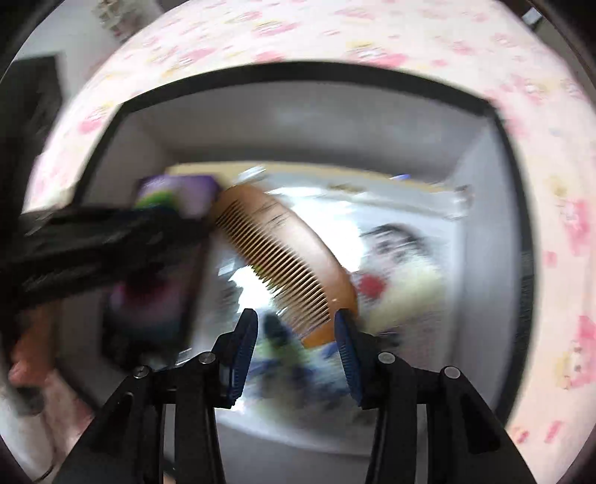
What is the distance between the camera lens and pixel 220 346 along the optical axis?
8.1cm

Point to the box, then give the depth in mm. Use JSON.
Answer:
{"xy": [305, 73], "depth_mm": 97}

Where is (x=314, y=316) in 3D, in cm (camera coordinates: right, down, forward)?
(0.9, 3.1, 10.9)

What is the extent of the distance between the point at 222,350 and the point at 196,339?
6.0 centimetres

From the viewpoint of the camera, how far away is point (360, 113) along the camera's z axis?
4.52 inches

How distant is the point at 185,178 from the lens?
148mm

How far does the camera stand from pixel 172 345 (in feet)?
0.400

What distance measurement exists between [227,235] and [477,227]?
0.157 meters

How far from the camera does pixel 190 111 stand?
0.443 ft

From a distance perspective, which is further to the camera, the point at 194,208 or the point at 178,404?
the point at 194,208

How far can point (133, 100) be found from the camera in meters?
0.120

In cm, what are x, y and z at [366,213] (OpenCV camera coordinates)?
(4.0, -2.3, 12.3)

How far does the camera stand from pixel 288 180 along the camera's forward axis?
0.466ft

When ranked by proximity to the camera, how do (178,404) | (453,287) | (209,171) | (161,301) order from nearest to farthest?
(178,404), (453,287), (161,301), (209,171)

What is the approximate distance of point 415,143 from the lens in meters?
0.121

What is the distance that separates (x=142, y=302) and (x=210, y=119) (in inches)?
5.57

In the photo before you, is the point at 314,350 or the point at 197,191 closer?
the point at 314,350

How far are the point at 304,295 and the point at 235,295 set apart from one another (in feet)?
0.139
